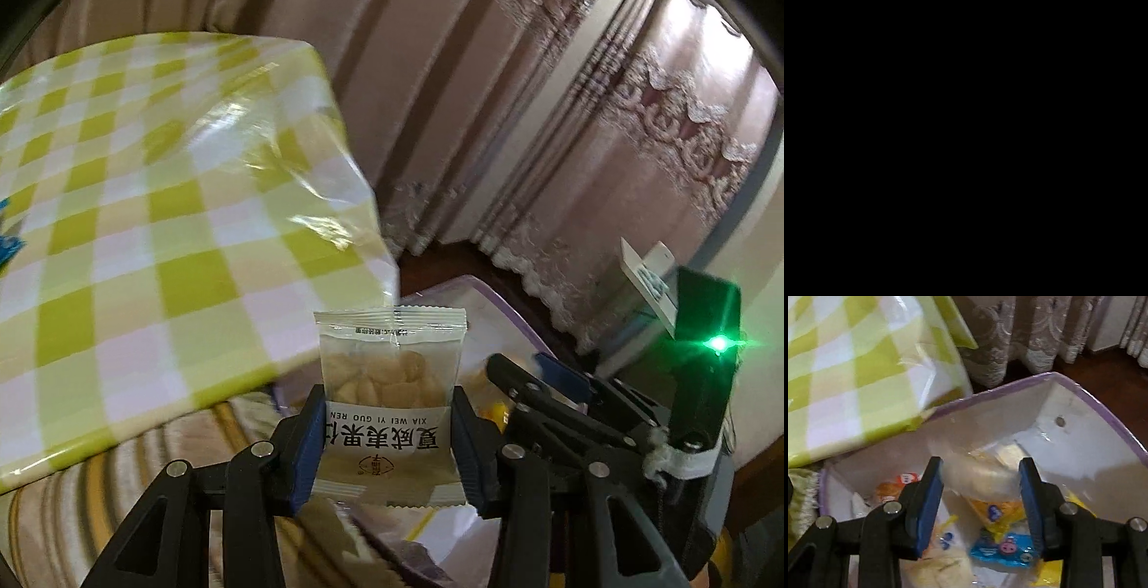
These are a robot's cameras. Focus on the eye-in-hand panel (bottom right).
range the pale snack packet at (983, 479) to the green-and-white checked cloth at (797, 337) - 35.9 cm.
depth at the spot at pixel (851, 404) - 21.0 cm.
range the spot at pixel (882, 378) to the spot at pixel (815, 504) - 14.1 cm.
camera depth of the spot at pixel (815, 504) - 17.6 cm.
